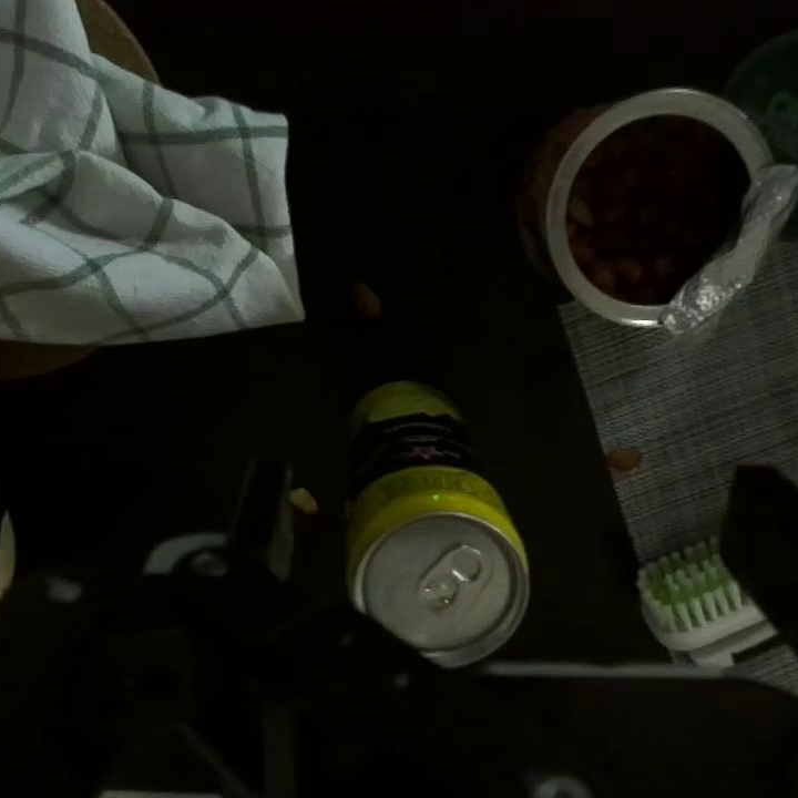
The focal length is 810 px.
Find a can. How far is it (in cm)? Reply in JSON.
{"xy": [438, 566], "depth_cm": 25.0}
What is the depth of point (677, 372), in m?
0.385
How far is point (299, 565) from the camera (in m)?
0.408
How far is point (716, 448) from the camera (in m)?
0.397
